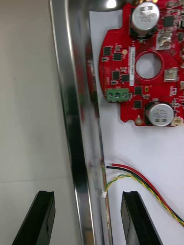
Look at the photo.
Operator: Compute the depth of the table near (26, 95) in camera coordinates.
[a] 26cm
[b] 13cm
[c] 6cm
Robot: b
Operator: If I'm looking through this camera, how far away is the point at (58, 53)?
[a] 9cm
[b] 18cm
Robot: a
Operator: Of the point at (92, 65) and the point at (12, 166), which has the smaller depth?
[a] the point at (92, 65)
[b] the point at (12, 166)
Robot: a
Operator: Between the table near (26, 95) and the point at (58, 53), what's the distance? Roughly is fine.
Robot: 5cm
